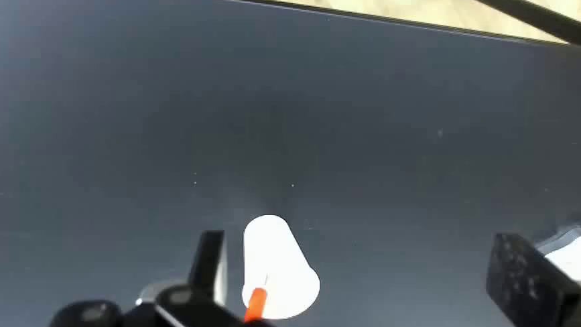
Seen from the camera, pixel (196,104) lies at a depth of fifty-four centimetres.
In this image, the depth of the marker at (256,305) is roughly fifty-five centimetres.
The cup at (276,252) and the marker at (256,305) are six centimetres apart.
